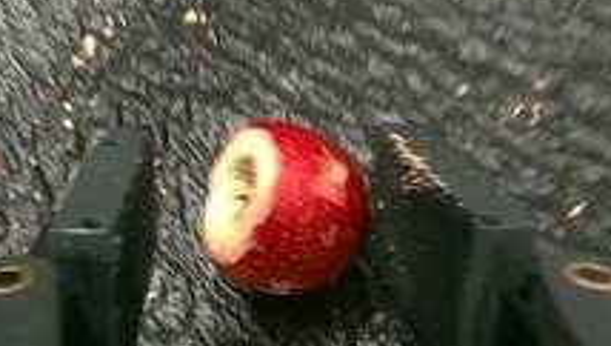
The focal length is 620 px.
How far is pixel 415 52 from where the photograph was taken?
14.2 cm

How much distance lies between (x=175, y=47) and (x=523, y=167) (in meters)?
0.09

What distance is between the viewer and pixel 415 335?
0.10 metres

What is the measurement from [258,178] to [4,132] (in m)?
0.10

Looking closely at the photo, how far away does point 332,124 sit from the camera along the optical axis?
5.46 inches

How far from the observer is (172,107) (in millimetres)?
151

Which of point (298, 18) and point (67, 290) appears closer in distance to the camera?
point (67, 290)

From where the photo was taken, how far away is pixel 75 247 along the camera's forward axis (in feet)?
0.23

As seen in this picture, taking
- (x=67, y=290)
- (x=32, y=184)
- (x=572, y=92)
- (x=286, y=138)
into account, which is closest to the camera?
(x=67, y=290)

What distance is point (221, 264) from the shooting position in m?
0.09

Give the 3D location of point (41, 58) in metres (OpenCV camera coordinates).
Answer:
(-0.075, -0.032, 0.167)

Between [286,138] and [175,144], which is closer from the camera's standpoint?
[286,138]

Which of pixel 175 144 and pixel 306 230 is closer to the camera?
pixel 306 230

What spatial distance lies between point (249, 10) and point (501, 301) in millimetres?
111

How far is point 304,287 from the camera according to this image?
0.10 metres

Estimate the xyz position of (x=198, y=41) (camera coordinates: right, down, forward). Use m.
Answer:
(-0.029, -0.035, 0.161)

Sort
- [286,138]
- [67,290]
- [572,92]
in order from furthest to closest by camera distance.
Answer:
[572,92] → [286,138] → [67,290]

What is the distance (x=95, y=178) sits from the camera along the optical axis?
83mm

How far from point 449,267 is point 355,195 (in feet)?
0.07

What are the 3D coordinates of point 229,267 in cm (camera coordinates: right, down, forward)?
(-1.1, 1.4, 9.2)

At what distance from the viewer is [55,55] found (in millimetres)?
167

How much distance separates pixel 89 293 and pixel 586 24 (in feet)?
0.36

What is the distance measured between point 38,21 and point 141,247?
119mm
